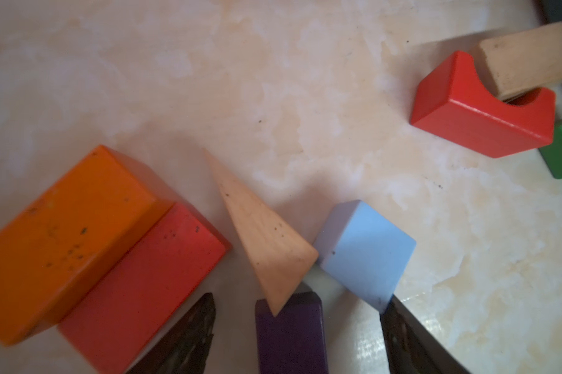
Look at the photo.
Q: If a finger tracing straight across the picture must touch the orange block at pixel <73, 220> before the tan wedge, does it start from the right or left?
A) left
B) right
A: A) left
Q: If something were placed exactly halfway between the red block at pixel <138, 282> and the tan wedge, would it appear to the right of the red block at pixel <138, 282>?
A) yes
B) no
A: A) yes
